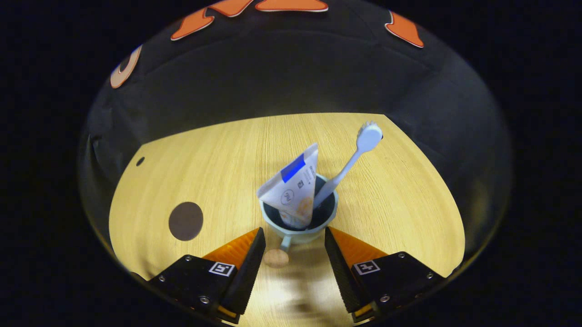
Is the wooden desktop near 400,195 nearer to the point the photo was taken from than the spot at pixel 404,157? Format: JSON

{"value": true}

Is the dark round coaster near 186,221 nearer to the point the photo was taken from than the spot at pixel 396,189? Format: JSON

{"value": true}

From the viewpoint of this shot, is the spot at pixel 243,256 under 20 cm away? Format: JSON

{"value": true}

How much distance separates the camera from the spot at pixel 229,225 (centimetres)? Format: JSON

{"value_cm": 19.7}

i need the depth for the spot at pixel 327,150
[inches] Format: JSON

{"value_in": 12.5}

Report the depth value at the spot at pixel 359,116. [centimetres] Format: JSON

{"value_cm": 43.0}

